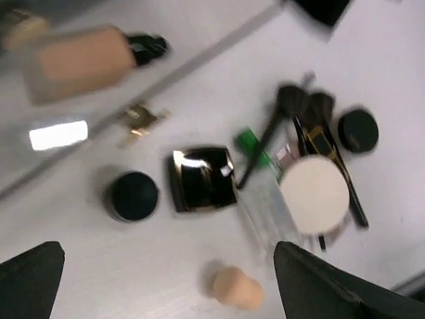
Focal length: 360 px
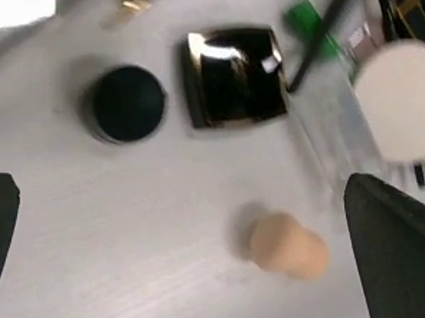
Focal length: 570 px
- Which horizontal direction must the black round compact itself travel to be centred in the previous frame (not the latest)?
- right
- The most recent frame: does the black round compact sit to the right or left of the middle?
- left
